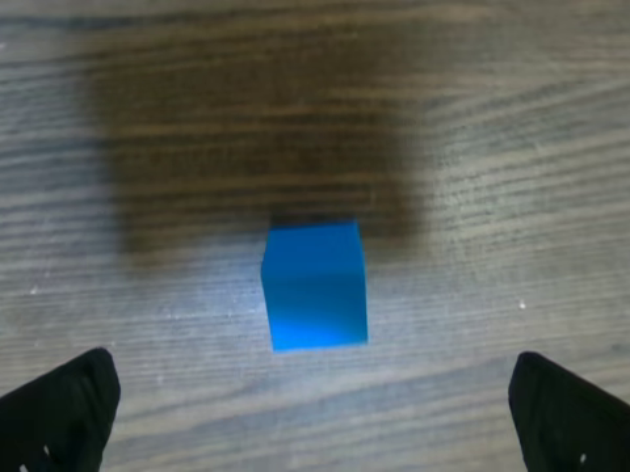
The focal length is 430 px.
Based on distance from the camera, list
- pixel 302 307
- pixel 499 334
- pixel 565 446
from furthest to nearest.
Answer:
pixel 499 334 → pixel 302 307 → pixel 565 446

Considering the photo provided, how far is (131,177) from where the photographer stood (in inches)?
4.80

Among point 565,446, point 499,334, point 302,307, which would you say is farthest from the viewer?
point 499,334

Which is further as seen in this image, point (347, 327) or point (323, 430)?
point (323, 430)

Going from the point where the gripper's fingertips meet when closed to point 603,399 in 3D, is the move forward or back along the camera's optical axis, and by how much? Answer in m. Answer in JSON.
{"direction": "back", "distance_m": 0.029}

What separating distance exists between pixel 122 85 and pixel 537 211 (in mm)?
121

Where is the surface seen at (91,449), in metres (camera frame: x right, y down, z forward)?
(-0.045, 0.043, 0.086)

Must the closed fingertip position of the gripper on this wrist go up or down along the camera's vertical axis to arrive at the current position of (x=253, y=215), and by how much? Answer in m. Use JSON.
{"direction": "up", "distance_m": 0.038}

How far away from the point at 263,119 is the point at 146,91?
0.031m

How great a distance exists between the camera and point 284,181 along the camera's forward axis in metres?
0.122

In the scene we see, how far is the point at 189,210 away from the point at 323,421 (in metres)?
0.095

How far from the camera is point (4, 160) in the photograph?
0.120m

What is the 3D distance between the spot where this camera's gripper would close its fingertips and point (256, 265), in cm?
4.5

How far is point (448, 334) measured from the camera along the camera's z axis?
146 mm

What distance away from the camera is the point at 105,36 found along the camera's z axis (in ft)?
0.351

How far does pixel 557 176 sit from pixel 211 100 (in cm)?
9.9

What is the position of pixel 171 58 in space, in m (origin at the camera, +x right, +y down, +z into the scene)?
(-0.036, -0.045, 0.109)

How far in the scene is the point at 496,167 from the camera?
0.399 ft

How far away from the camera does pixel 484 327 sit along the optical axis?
144 mm

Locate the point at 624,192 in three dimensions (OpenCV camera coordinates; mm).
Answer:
(90, -13, 124)

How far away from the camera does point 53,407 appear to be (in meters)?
0.075

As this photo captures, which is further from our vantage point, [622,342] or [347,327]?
[622,342]

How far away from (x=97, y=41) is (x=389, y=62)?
0.074m

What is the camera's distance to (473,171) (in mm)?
122

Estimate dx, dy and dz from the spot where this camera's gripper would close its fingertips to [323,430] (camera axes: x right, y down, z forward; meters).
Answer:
(0.003, 0.043, 0.065)

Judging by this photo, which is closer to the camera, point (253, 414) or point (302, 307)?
point (302, 307)

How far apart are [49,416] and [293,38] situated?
9.6cm
